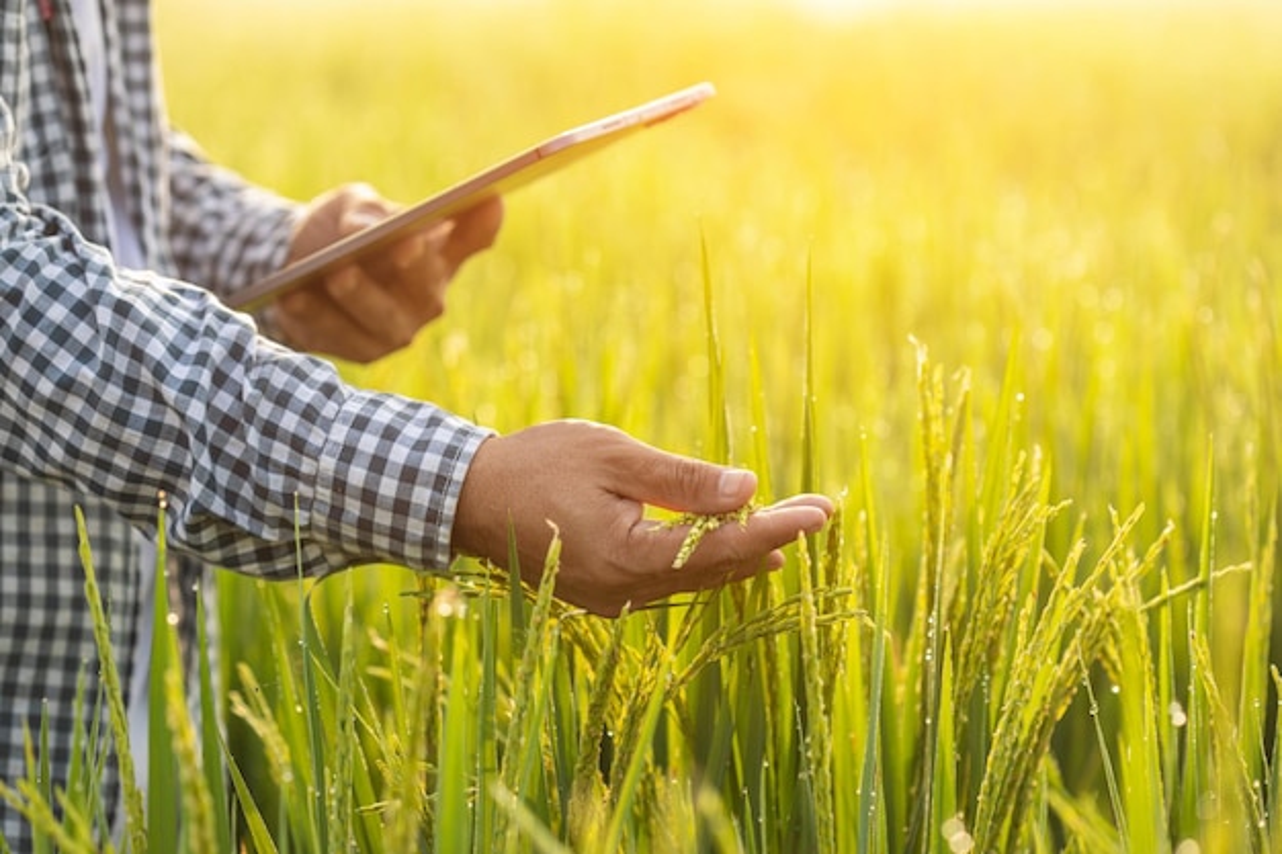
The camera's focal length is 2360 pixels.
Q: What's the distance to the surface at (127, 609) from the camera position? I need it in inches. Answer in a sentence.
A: The image puts the surface at (127, 609) at a depth of 53.9 inches.
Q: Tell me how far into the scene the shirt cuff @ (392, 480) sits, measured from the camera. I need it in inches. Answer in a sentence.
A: The estimated depth of the shirt cuff @ (392, 480) from the camera is 39.5 inches.
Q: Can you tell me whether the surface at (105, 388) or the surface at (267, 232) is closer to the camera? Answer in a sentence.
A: Of the surface at (105, 388) and the surface at (267, 232), the camera is closer to the surface at (105, 388).
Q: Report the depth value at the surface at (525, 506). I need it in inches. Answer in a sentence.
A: In camera coordinates, the surface at (525, 506) has a depth of 38.9 inches.
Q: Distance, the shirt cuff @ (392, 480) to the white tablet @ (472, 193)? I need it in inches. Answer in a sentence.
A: As the crow flies, the shirt cuff @ (392, 480) to the white tablet @ (472, 193) is 7.4 inches.
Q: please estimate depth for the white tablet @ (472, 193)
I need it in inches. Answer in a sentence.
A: The distance between the lens and the white tablet @ (472, 193) is 44.6 inches.
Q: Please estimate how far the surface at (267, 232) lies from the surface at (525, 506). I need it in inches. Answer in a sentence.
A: The estimated distance from the surface at (525, 506) to the surface at (267, 232) is 25.5 inches.
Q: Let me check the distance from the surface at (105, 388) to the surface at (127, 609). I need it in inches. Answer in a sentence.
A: The actual distance between the surface at (105, 388) and the surface at (127, 609) is close to 13.9 inches.
